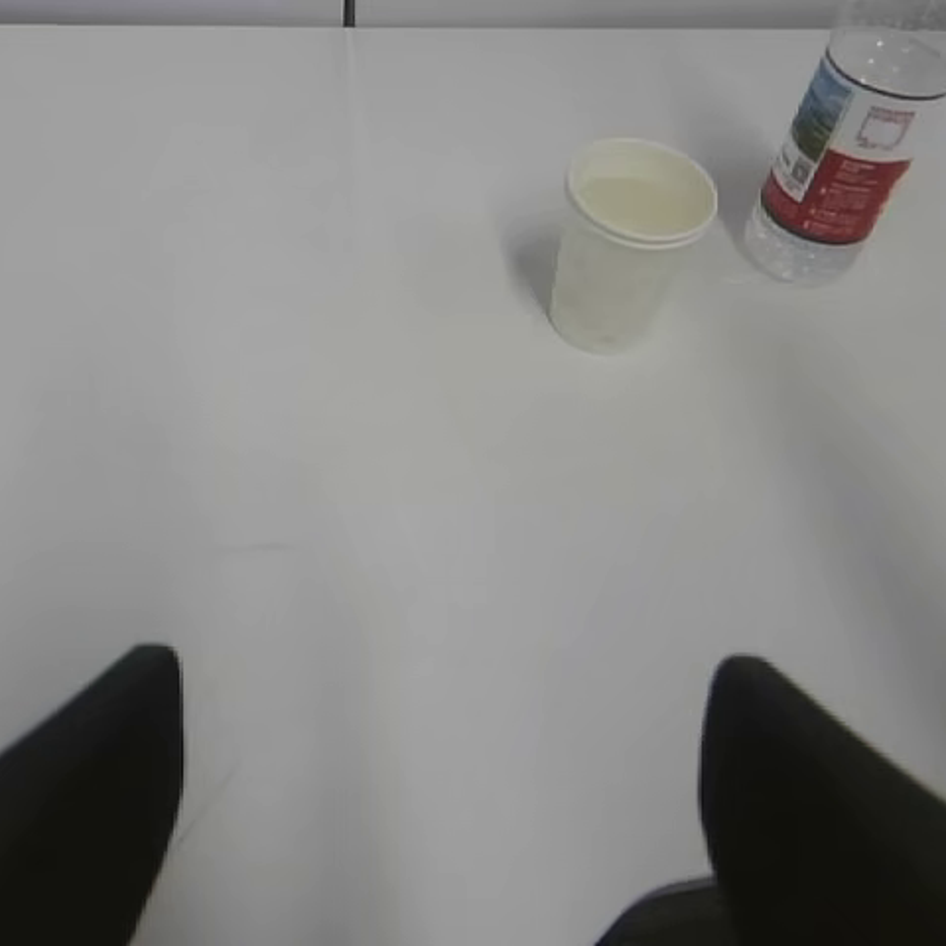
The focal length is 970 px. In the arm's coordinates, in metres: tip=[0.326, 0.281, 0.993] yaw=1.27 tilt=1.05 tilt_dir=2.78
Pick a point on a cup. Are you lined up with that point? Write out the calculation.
Cup: pixel (639, 196)
Spot straight below the gripper: below the image
Error right in the image ≈ 0.112 m
Error up in the image ≈ 0.336 m
Image right, in the arm's axes = (cos(yaw), sin(yaw)) = (cos(1.27), sin(1.27)) = (0.296, 0.955)
Image up, in the arm's axes = (-sin(yaw), cos(yaw)) = (-0.955, 0.296)
Move = error right · image right + error up · image up = 0.112 · (0.296, 0.955) + 0.336 · (-0.955, 0.296) = (-0.288, 0.206) m
New position = tip + move = (0.326, 0.281) + (-0.288, 0.206) = (0.038, 0.487) m
Length of the move = √((-0.288)² + 0.206²) = 0.354 m
Lined up (within 0.02 m)? 0.354 ≥ 0.02, so no
